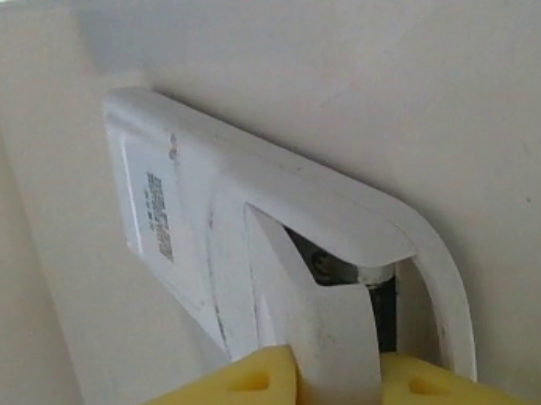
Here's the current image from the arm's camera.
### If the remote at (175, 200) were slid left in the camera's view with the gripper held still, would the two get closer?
No

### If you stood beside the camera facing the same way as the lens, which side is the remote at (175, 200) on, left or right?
Left

